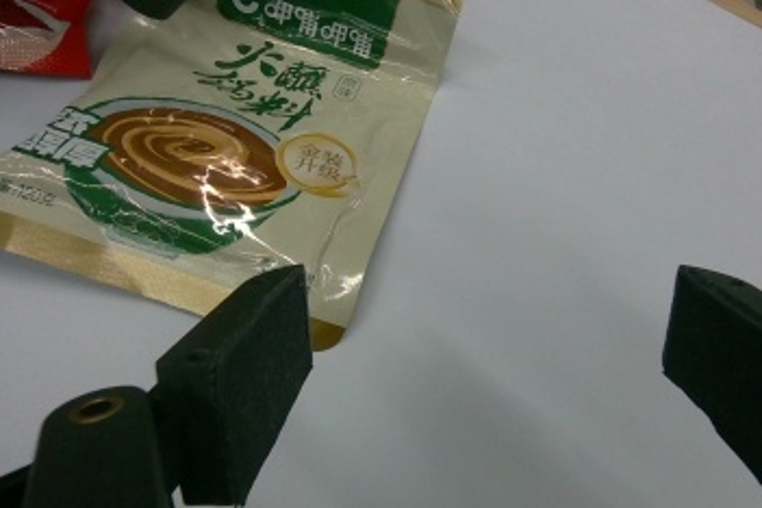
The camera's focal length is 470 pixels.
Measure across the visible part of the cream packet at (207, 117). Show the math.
Real span ~ 11.1 cm
Endpoints: (96, 80), (398, 181)
Apparent span = sqrt((398 - 96)**2 + (181 - 80)**2) = 318 px
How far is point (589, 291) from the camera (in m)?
0.170
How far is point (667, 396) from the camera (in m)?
0.153
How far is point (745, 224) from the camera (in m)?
0.205
